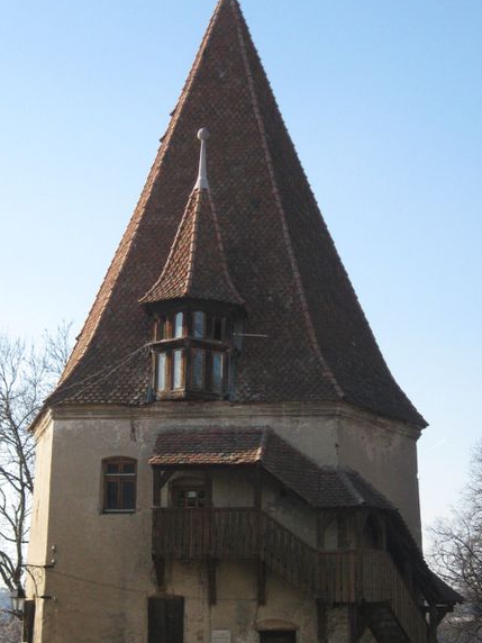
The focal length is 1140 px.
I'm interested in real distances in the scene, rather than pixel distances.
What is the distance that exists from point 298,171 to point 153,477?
31.9 feet

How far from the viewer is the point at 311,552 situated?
22.0 metres

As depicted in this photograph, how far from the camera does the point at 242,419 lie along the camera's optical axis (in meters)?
23.6

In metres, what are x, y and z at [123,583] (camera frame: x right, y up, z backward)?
(-2.38, -5.30, -22.87)

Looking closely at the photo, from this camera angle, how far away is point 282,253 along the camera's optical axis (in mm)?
26214

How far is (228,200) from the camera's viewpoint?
1072 inches

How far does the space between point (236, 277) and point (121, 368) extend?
3.39 meters

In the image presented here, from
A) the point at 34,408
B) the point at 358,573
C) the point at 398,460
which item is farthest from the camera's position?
the point at 34,408

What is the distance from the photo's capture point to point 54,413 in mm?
24272

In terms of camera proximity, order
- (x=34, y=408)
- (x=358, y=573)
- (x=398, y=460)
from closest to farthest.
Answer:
(x=358, y=573) < (x=398, y=460) < (x=34, y=408)

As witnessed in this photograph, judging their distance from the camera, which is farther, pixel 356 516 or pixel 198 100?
pixel 198 100

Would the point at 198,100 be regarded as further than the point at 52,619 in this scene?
Yes

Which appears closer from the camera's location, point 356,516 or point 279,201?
point 356,516

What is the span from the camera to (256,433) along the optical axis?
915 inches

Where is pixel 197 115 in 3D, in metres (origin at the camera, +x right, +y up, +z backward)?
(-1.10, 5.16, -28.84)

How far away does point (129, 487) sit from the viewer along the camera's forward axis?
932 inches

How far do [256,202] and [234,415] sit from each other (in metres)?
5.91

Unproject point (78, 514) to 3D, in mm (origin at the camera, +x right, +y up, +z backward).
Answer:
(-3377, -3992, -23517)

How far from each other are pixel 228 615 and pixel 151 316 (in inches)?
263

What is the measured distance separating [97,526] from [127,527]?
64cm

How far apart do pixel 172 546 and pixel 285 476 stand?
2.59 meters

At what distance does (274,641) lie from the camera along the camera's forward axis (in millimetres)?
22386

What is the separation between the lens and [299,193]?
93.3 feet
